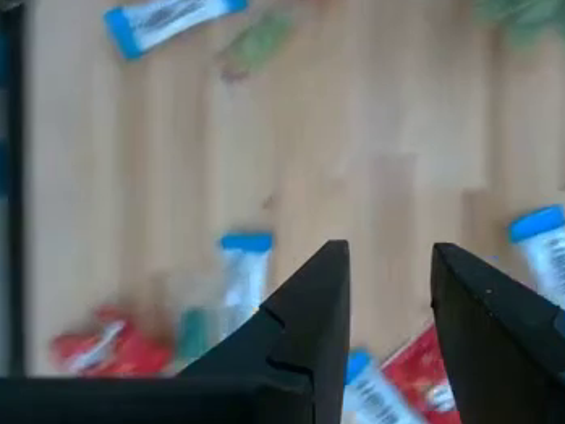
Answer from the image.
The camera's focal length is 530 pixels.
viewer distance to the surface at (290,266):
0.35 meters
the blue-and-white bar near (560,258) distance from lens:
0.29 meters
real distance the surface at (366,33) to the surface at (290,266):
0.16 meters
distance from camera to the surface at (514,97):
0.30 meters
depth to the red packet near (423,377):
0.32 meters
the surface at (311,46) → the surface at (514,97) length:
0.13 meters
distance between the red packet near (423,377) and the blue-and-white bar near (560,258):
0.11 meters
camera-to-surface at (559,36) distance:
0.29 meters
